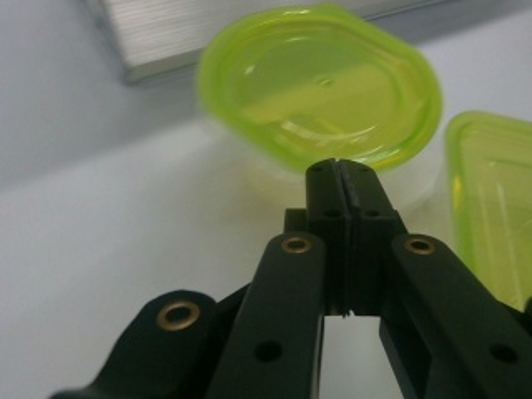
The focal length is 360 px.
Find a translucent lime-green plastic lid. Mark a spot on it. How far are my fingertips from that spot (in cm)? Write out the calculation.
Where the fingertips would meet: at (344, 206), depth: about 11.2 cm
Translucent lime-green plastic lid: at (363, 83), depth: about 20.4 cm
Forward = object depth - fingertip depth = 20.4 - 11.2 = 9.2 cm
Right of the fingertips: about 1.9 cm
Down from the fingertips: about -6.7 cm
Total distance = sqrt(forward^2 + right^2 + down^2) = sqrt(9.2^2 + 1.9^2 + (-6.7)^2) = 11.5 cm
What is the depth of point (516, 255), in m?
0.20
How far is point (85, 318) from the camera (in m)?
0.15
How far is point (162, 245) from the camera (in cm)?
17.0
